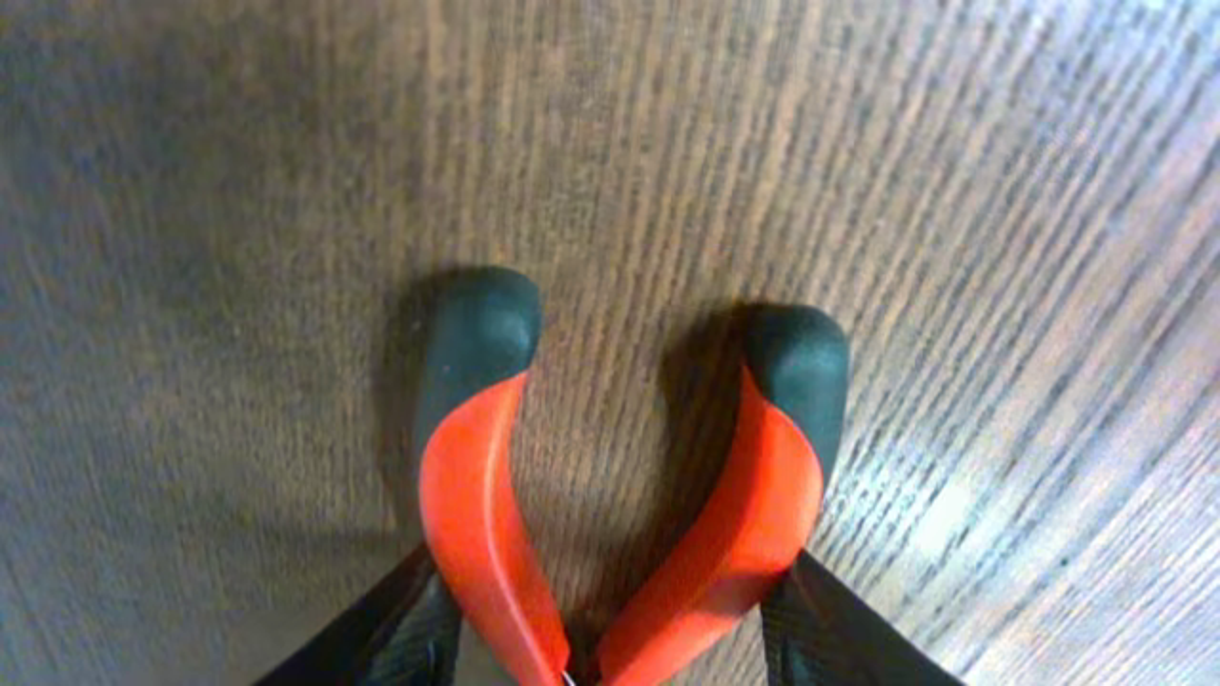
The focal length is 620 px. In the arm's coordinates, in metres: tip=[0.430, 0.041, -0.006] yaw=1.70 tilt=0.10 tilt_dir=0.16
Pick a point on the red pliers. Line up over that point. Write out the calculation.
Red pliers: pixel (731, 561)
Spot straight below the gripper: (603, 553)
Offset right in the picture ≈ 0.017 m
Offset up in the picture ≈ 0.011 m
Picture right, in the arm's axes = (cos(yaw), sin(yaw)) = (cos(1.70), sin(1.70)) = (-0.129, 0.992)
Picture up, in the arm's axes = (-sin(yaw), cos(yaw)) = (-0.992, -0.129)
Move = offset right × picture right + offset up × picture up = 0.017 × (-0.129, 0.992) + 0.011 × (-0.992, -0.129) = (-0.013, 0.015) m
Goal = tip + move = (0.430, 0.041) + (-0.013, 0.015) = (0.417, 0.056) m
Distance to move = √((-0.013)² + 0.015²) = 0.01985 m
Lined up already (within 0.02 m)? 0.01985 < 0.02, so yes
